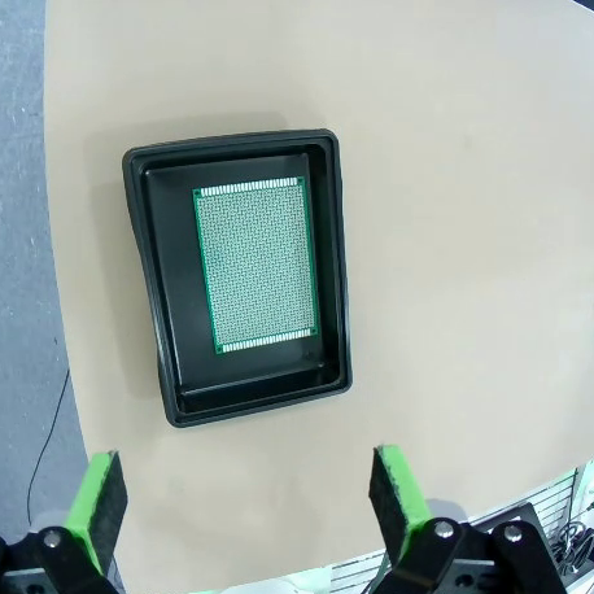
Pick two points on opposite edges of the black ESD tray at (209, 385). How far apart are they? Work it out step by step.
Real size ≈ 13.1 cm
Edges: (148, 288), (343, 262)
Size in pixels = √((343 − 148)² + (288 − 262)²) = 197 px
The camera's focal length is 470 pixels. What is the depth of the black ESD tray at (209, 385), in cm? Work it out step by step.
Distance from the camera = focal length × real size / size in pixels = 470 × 13.1 / 197 = 31.3 cm
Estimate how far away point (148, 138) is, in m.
0.29
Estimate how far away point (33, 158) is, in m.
1.03
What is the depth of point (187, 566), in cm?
39.2
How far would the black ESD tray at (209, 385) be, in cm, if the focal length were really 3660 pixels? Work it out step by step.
Distance from the camera = focal length × real size / size in pixels = 3660 × 13.1 / 197 = 243.4 cm
